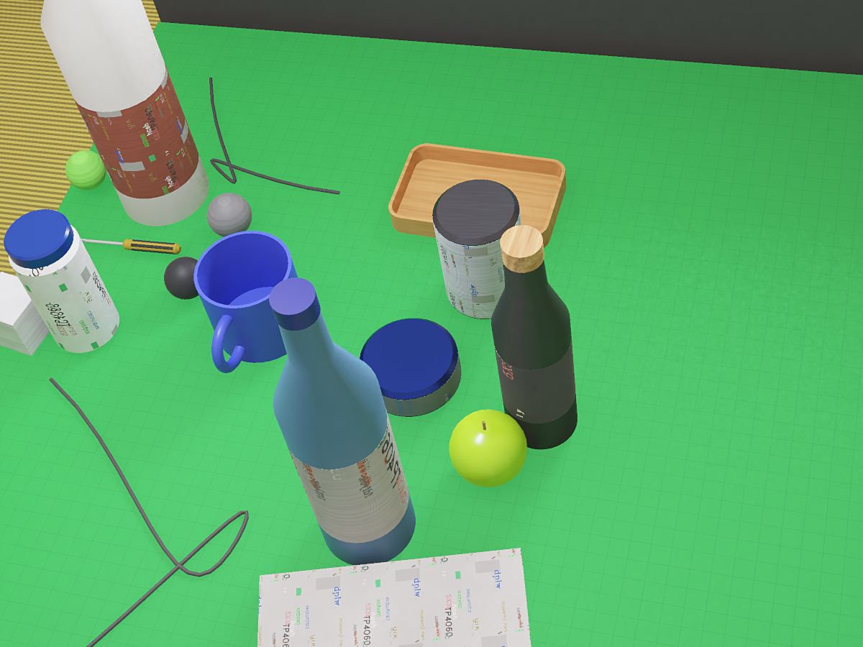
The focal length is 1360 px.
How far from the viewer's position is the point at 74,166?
1344 mm

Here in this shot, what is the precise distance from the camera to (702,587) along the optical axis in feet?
3.387

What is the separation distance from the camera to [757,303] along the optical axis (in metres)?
1.184

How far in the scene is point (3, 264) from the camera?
2162 millimetres

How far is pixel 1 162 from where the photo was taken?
2305mm

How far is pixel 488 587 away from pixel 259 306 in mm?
311

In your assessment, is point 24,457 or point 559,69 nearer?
point 24,457

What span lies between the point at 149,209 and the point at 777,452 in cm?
62.9

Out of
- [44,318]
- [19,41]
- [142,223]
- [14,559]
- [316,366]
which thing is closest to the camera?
[316,366]

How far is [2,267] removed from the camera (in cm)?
216.0

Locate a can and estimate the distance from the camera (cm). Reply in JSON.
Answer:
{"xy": [413, 365], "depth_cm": 114.8}

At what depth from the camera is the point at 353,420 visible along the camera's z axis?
36.61 inches

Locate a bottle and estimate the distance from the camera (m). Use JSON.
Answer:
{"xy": [533, 344], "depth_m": 1.010}

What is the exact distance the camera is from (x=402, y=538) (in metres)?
1.072

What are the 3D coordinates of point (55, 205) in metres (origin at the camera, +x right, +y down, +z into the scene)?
(-0.616, -0.194, 2.228)

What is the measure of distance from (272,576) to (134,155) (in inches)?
16.81

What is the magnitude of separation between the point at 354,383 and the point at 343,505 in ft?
0.392

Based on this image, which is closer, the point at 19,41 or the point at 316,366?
the point at 316,366

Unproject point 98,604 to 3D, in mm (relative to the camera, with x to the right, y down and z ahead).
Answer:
(-266, 225, 1089)
